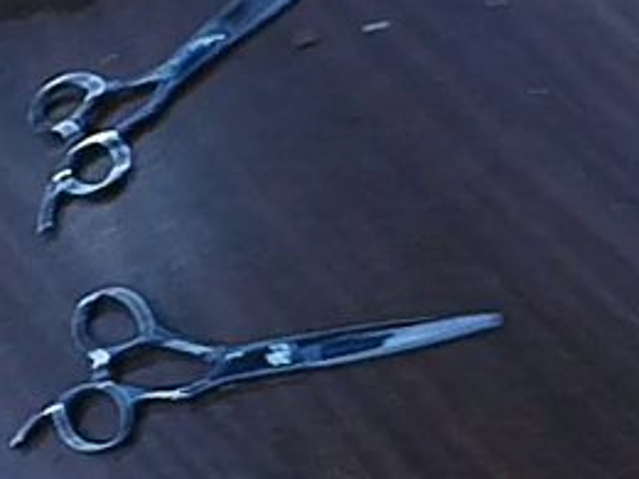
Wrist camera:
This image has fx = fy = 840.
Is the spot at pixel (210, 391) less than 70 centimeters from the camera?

Yep.

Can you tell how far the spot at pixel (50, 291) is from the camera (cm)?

~29.6 centimeters.

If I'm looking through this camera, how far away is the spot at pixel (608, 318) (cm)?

~27.9 centimeters.

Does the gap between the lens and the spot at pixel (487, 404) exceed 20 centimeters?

Yep.

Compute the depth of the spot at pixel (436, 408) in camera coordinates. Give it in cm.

~26.9 centimeters.

